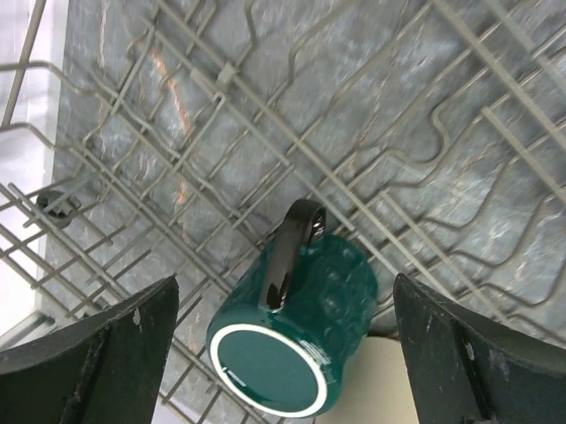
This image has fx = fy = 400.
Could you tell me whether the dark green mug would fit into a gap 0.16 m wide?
yes
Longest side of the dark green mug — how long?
~0.115 m
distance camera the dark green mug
~0.195 m
